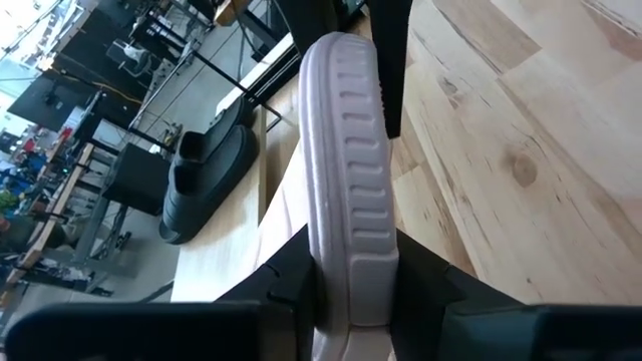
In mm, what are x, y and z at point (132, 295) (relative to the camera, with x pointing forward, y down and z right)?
(3040, 1058, -1794)

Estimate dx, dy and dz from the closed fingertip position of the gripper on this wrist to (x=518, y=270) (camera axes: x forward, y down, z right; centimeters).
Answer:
(12.3, 4.4, 13.1)

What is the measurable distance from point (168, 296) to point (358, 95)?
2.909 metres

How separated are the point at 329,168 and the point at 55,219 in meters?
3.737

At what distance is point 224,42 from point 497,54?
16.763 feet

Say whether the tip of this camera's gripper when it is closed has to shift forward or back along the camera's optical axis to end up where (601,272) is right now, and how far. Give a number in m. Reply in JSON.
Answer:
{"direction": "forward", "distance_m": 0.091}

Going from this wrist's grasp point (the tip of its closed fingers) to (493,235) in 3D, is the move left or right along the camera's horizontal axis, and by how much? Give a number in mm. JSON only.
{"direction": "right", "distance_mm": 124}

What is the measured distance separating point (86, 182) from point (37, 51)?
1.849m

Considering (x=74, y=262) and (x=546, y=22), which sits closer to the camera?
(x=546, y=22)

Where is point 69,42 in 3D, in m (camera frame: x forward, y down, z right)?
(4.144, -1.814, -3.265)

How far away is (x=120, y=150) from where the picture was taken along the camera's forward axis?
3.405 meters

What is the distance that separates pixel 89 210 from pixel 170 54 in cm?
316.5

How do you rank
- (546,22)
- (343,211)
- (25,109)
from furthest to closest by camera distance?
(25,109) > (546,22) > (343,211)

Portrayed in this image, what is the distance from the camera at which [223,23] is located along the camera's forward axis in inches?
61.32

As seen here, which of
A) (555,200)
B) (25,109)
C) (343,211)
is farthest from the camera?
(25,109)

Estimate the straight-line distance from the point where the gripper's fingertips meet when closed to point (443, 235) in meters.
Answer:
0.201

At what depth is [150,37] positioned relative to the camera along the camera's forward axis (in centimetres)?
523.8

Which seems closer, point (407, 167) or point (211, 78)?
point (407, 167)

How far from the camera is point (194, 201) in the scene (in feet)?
1.576

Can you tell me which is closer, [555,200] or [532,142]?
[555,200]

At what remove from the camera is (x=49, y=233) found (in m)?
2.806

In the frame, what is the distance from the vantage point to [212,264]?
44.6 centimetres

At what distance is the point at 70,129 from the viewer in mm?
3540

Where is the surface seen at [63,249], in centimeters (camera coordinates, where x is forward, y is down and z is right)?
(305.4, 62.6, -246.3)

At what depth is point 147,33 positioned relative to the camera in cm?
520.8

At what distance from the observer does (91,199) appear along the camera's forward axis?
135.35 inches

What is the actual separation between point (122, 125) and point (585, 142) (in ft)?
15.357
